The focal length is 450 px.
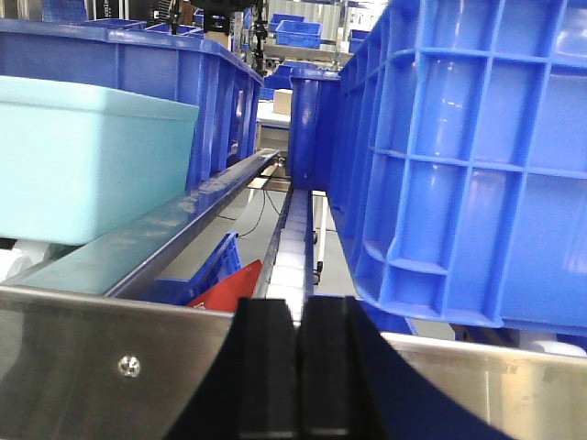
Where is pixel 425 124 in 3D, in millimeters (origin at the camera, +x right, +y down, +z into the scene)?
(63, -39, 218)

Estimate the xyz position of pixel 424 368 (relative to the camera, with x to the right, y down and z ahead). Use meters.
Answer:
(0.053, 0.067, 0.187)

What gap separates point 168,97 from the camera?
0.491 meters

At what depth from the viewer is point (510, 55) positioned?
0.669ft

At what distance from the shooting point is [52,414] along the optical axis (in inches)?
7.08

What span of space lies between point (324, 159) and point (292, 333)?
607 mm

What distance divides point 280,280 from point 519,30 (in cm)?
20.2

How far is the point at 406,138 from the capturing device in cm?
22.0

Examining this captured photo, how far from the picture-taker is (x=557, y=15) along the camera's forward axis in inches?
7.85

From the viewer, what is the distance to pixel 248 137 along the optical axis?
3.033 feet

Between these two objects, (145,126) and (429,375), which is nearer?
(429,375)

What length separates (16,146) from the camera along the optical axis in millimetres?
265

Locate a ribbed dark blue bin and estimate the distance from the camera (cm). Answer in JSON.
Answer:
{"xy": [477, 156], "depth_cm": 21.7}

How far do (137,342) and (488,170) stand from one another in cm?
17.2

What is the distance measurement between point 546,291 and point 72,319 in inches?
8.90

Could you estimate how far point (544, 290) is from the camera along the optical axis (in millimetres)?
240

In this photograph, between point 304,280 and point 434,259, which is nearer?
point 434,259

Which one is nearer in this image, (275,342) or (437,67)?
(275,342)
